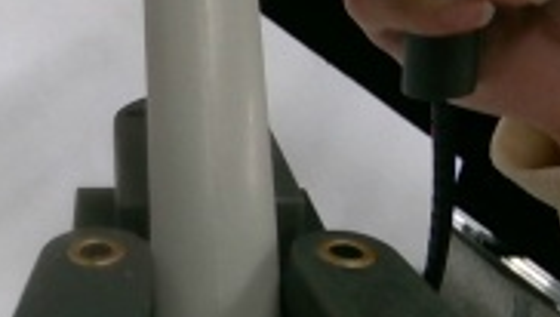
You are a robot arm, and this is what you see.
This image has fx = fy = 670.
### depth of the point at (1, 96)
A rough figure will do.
Close to 334 mm.

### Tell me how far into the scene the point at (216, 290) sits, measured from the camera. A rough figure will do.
Roughly 82 mm from the viewpoint.

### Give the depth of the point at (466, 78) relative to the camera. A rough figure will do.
About 255 mm from the camera.

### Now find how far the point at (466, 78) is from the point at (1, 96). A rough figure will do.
It's about 223 mm.

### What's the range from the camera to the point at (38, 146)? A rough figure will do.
I'd estimate 326 mm.

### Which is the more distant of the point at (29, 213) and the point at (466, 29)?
Probably the point at (29, 213).

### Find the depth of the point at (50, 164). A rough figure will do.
I'd estimate 322 mm.

